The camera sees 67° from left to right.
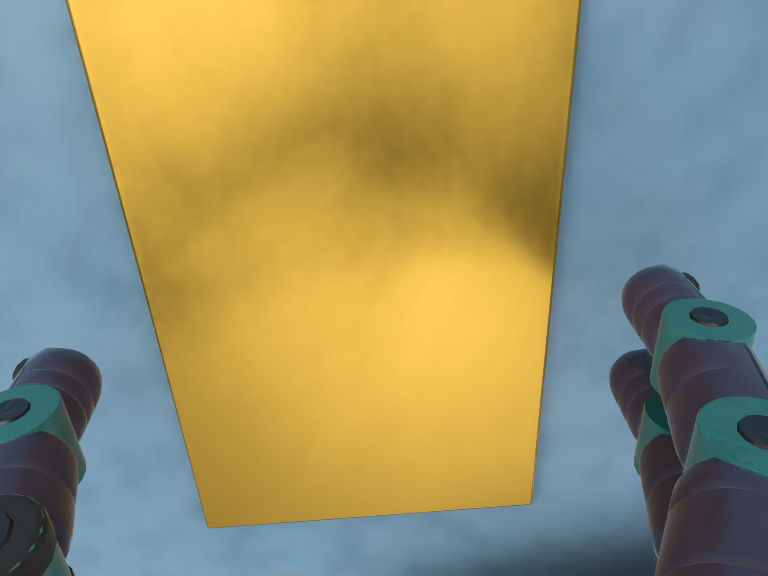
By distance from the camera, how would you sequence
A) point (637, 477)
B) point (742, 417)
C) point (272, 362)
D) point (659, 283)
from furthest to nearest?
1. point (637, 477)
2. point (272, 362)
3. point (659, 283)
4. point (742, 417)

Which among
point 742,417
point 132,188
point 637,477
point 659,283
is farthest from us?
point 637,477

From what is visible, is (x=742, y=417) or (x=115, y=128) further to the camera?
(x=115, y=128)

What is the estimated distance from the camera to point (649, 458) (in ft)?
0.321

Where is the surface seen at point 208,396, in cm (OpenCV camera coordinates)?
(-4.7, 2.9, 15.4)

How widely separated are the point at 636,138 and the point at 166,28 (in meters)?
0.102

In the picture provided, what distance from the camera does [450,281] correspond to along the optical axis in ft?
0.467

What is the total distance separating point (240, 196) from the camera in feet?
0.426

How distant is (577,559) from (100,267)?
0.572 feet

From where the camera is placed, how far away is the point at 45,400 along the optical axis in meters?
0.097

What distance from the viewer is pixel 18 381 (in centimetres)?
10.5

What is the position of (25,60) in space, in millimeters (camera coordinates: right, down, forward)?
(-72, -46, 118)

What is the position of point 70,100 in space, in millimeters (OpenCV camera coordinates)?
(-65, -39, 122)

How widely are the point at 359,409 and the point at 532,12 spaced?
0.104m

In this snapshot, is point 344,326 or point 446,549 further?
point 446,549

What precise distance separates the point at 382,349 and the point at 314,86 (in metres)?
0.066

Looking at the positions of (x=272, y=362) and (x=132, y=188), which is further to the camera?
(x=272, y=362)

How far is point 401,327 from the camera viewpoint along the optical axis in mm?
148

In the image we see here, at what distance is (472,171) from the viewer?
0.130 m

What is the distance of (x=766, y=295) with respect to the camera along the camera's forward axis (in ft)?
0.500

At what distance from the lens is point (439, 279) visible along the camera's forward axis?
5.59 inches

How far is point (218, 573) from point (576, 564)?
4.72 inches

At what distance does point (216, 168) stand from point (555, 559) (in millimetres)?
166
